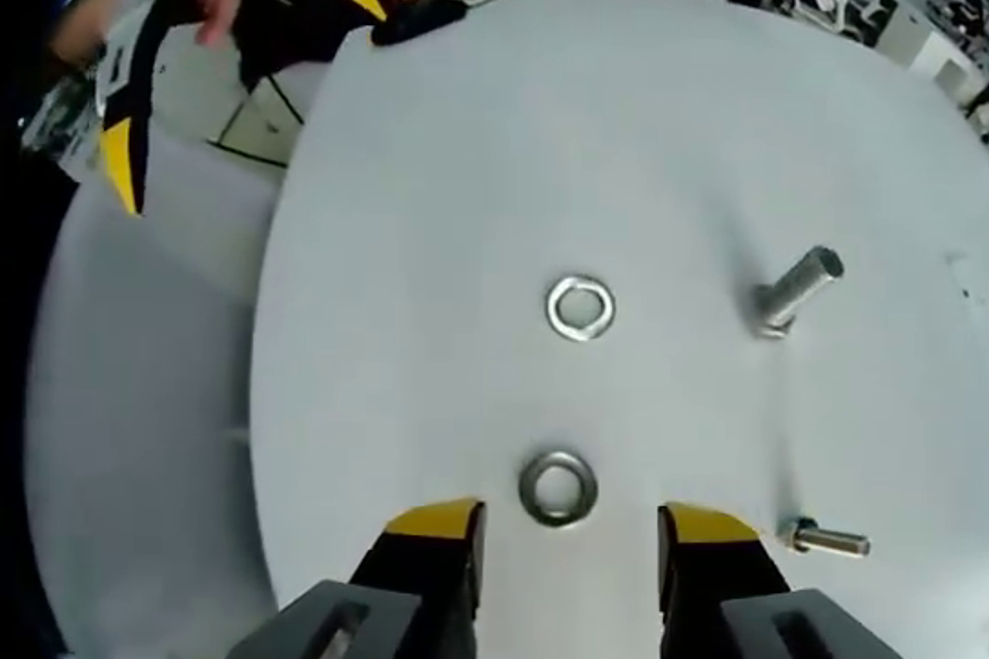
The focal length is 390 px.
1. Rotating the picture 90 degrees counterclockwise, which would sit farther left, the small washer seen at (560, 459) or the large bolt seen at (778, 303)?
the large bolt
2. To approach the large bolt seen at (778, 303) from the side facing the small washer seen at (560, 459), do I come in from the left or right, in the camera view?
left
3. Suppose the large bolt seen at (778, 303) and the small washer seen at (560, 459) swapped spots. In the image, which side of the small washer seen at (560, 459) would the large bolt seen at (778, 303) then be on: left or right?
left
